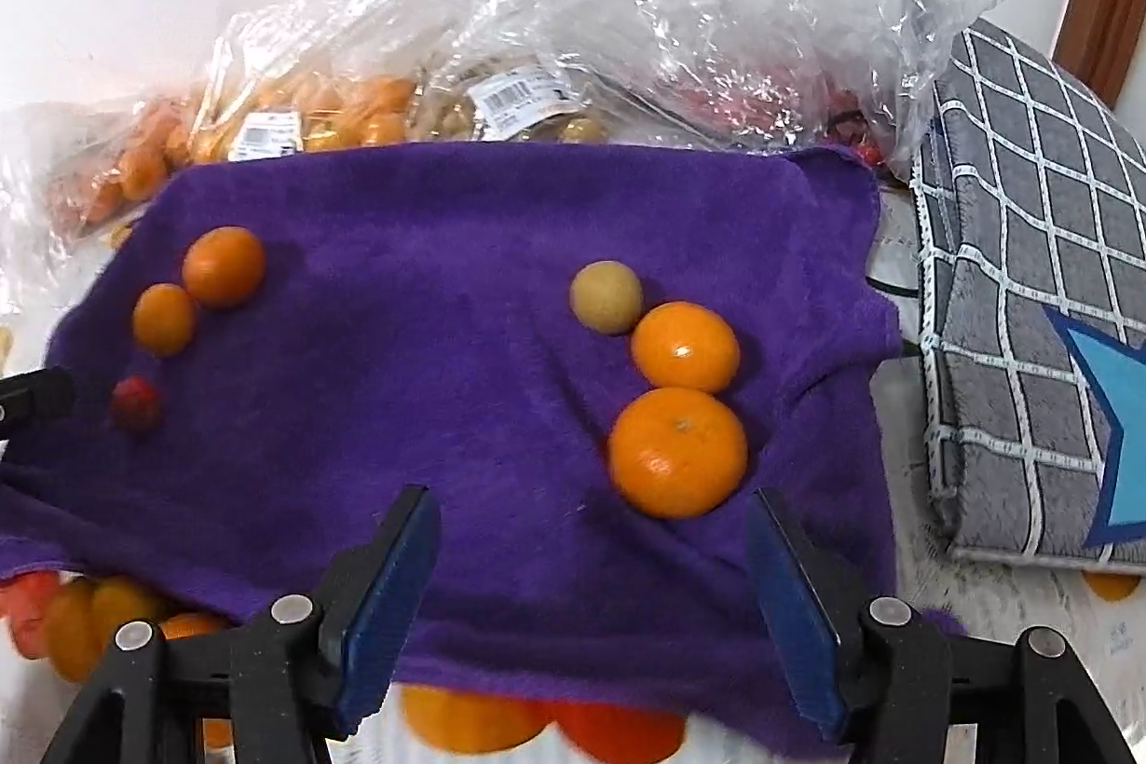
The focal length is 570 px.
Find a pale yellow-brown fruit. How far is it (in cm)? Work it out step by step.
Position in the image: (604, 296)
Endpoints: (568, 298), (643, 298)
Span in pixels = 643 - 568 = 75 px
Actual span ≈ 2.7 cm
Depth = focal length × actual span / span in pixels = 570 × 2.7 / 75 = 20.5 cm
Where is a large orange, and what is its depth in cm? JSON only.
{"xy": [678, 451], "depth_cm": 15.8}
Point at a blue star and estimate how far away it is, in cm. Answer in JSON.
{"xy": [1081, 349], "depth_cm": 18.4}
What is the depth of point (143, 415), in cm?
18.2
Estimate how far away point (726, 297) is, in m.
0.225
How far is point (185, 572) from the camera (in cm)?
12.4
